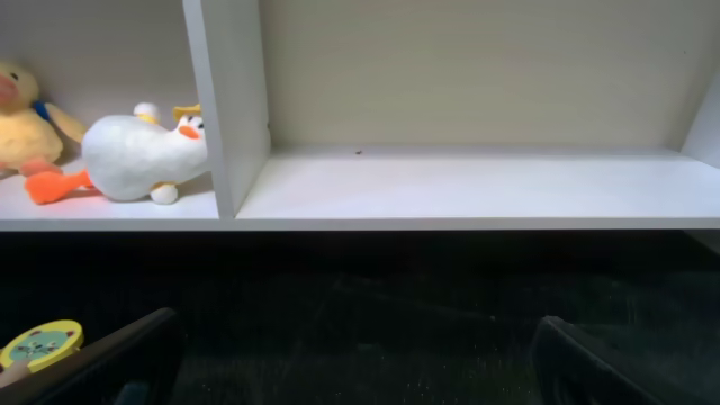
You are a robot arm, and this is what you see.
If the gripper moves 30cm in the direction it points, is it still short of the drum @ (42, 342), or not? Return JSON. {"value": false}
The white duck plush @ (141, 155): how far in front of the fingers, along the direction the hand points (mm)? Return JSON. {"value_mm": 220}
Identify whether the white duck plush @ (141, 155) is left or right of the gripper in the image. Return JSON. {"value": "left"}
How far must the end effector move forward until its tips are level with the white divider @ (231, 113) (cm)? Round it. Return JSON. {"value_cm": 24}
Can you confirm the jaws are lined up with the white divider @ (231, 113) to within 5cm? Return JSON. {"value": false}
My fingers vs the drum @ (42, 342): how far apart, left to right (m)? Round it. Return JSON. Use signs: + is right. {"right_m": -0.25}
